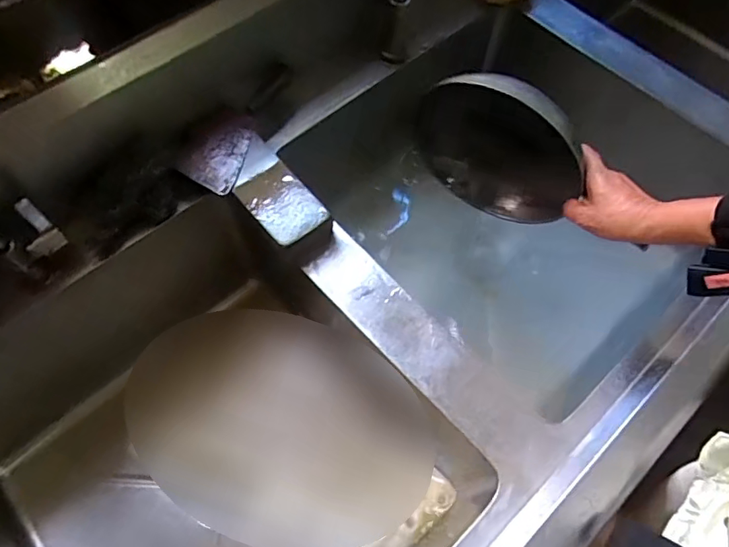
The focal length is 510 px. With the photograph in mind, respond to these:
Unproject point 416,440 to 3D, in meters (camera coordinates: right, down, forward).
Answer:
(0.080, 0.253, 0.772)

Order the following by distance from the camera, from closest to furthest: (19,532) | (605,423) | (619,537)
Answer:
(619,537) → (605,423) → (19,532)

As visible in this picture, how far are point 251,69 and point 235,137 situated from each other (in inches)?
4.04

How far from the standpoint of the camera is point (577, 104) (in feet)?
3.097

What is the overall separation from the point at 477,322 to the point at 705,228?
43.2 cm

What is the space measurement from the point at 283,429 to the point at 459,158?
0.497 m

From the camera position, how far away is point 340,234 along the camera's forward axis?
647 millimetres

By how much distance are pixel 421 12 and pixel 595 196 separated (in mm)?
446

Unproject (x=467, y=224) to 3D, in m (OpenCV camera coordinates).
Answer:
(0.170, -0.080, 0.845)

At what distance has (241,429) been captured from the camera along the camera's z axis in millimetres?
802

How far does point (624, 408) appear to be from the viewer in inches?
21.71

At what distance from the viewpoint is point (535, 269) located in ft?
2.768

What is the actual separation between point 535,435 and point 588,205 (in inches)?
10.32

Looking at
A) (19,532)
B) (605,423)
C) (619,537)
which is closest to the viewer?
(619,537)

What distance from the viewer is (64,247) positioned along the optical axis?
620 mm

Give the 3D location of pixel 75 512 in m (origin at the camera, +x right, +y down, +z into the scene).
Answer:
(-0.426, 0.353, 0.751)

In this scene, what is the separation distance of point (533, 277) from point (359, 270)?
1.183 ft

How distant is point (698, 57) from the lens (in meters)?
1.147

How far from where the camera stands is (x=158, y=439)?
78.6cm

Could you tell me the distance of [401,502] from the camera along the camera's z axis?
30.02 inches

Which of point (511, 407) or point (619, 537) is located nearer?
point (619, 537)

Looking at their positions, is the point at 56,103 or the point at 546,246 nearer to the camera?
the point at 56,103

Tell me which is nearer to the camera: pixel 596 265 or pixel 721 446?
pixel 721 446
